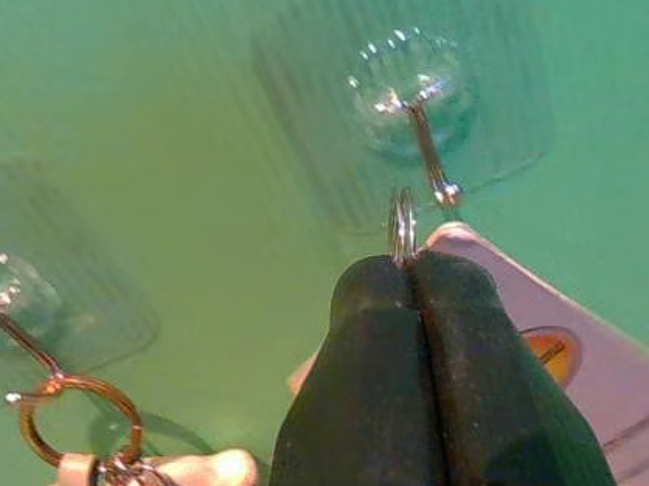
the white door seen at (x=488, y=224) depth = not in the image
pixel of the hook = (x=423, y=143)
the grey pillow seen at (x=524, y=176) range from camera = grey pillow not found
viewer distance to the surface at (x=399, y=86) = 129 millimeters
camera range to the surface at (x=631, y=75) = 131 millimeters
